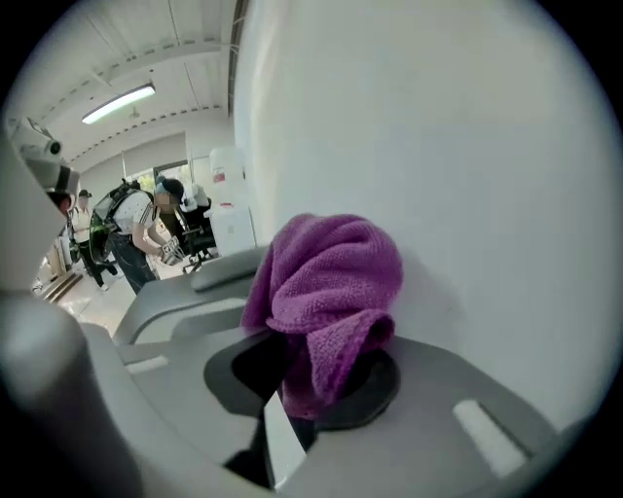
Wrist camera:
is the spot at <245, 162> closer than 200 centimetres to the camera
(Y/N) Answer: Y
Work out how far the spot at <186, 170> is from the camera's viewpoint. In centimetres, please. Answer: 272.5 centimetres
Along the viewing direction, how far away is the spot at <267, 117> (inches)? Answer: 10.8 inches
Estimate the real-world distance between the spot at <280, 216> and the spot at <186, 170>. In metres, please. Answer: 4.261 metres
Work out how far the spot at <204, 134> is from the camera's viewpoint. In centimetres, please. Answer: 248.6 centimetres
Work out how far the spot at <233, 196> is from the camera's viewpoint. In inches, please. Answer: 40.6 inches
